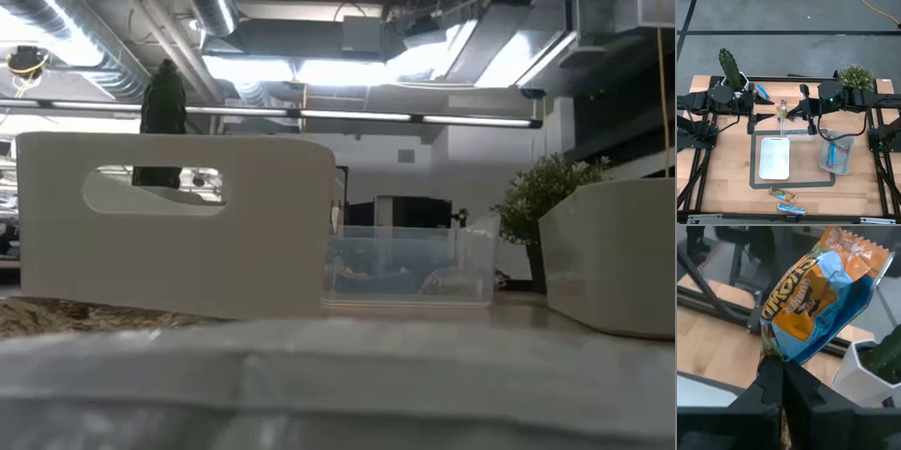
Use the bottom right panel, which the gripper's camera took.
> How far into the scene is the gold-blue bar at column 821, row 297, counting from the camera?
1) 5.2 cm
2) 9.5 cm
3) 2.9 cm
2) 9.5 cm
> Please determine how far apart the point at column 677, row 368 and the gold-blue bar at column 821, row 297 are.
1) 4.6 cm
2) 46.1 cm
3) 21.4 cm
4) 9.9 cm
2) 46.1 cm
> Please tell me whether the point at column 890, row 314 or the point at column 862, row 403 is farther from the camera.
1) the point at column 890, row 314
2) the point at column 862, row 403
1) the point at column 890, row 314
